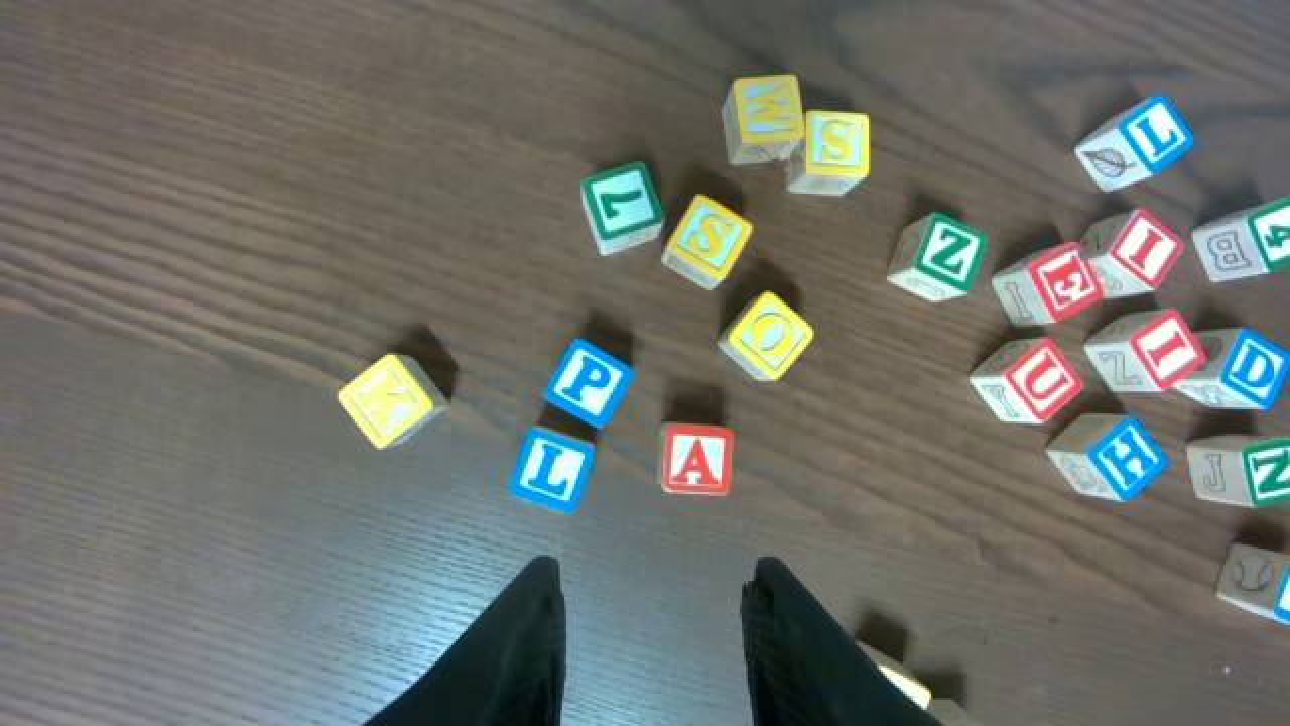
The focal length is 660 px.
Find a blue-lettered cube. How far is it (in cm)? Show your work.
Location: (593, 376)
Edge pixels: (558, 366), (620, 401)
Span in the image = √((620 − 558)² + (401 − 366)²) = 71 px
Real span ≈ 3.1 cm
Distance = focal length × real span / span in the image = 660 × 3.1 / 71 = 28.8 cm
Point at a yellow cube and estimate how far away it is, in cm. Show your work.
Location: (827, 168)
Edge pixels: (793, 153), (869, 153)
Span in the image = 869 − 793 = 76 px
Real span ≈ 3.5 cm
Distance = focal length × real span / span in the image = 660 × 3.5 / 76 = 30.4 cm
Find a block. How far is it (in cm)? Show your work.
Location: (1139, 142)
Edge pixels: (1116, 118), (1153, 173)
Span in the image = √((1153 − 1116)² + (173 − 118)²) = 66 px
Real span ≈ 3.2 cm
Distance = focal length × real span / span in the image = 660 × 3.2 / 66 = 32.0 cm
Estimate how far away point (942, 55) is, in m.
0.338
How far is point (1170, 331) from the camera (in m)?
0.309
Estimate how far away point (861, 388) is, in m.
0.326
